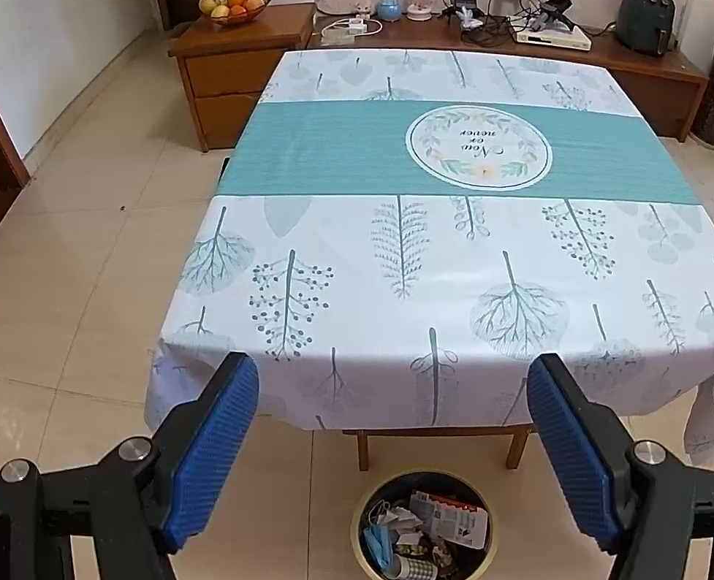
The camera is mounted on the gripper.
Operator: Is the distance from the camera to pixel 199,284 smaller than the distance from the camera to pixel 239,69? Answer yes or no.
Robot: yes
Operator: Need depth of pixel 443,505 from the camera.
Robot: around 28.1 inches
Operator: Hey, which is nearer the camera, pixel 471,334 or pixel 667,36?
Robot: pixel 471,334
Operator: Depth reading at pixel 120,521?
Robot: around 2.7 inches
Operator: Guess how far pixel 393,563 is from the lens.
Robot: around 26.4 inches
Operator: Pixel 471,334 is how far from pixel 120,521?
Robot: around 14.0 inches
